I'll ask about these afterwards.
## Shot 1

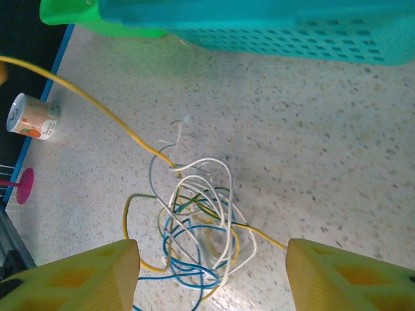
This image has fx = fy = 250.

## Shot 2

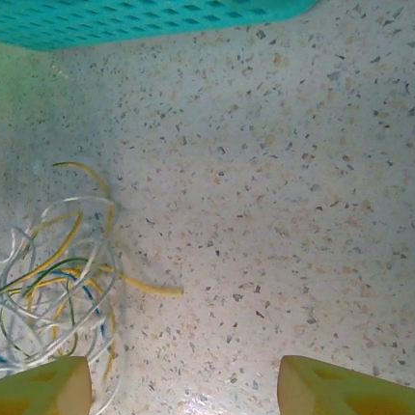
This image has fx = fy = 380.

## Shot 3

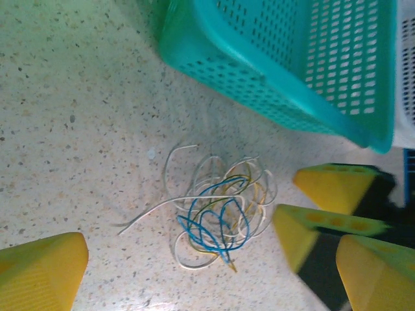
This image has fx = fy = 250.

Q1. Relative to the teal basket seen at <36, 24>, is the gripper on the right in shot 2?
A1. Yes.

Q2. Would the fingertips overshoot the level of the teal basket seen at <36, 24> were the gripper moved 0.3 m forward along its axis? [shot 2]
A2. Yes.

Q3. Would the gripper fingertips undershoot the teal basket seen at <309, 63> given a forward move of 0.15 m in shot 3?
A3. Yes.

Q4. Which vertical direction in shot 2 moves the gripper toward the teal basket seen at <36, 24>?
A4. Up.

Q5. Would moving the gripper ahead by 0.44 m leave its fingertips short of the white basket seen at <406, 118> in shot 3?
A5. No.

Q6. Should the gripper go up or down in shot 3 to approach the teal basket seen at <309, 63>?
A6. Up.

